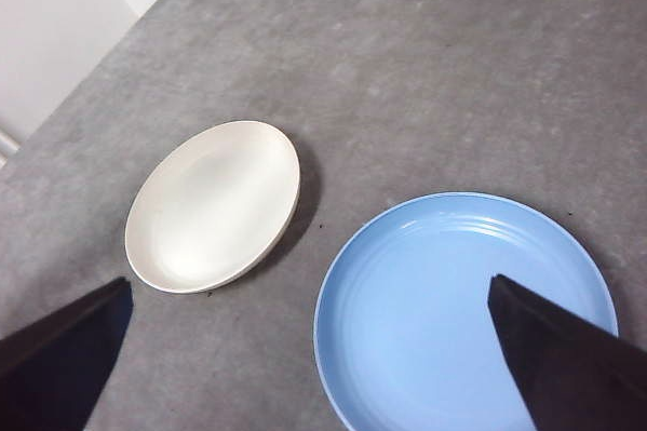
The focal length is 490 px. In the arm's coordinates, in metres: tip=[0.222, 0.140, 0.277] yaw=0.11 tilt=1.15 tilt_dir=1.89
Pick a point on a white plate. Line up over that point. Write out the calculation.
White plate: at (216, 203)
Where the gripper would land: below the image
Gap right in the image ≈ -0.212 m
Gap up in the image ≈ 0.259 m
Image right, in the arm's axes = (cos(yaw), sin(yaw)) = (cos(0.11), sin(0.11)) = (0.994, 0.110)
Image up, in the arm's axes = (-sin(yaw), cos(yaw)) = (-0.110, 0.994)
Move = gap right × image right + gap up × image up = -0.212 × (0.994, 0.110) + 0.259 × (-0.110, 0.994) = (-0.239, 0.234) m
Target = tip + move = (0.222, 0.140) + (-0.239, 0.234) = (-0.017, 0.374) m
Distance to move = √((-0.239)² + 0.234²) = 0.334 m
Lined up before the move (within 0.02 m)? 0.334 ≥ 0.02, so no
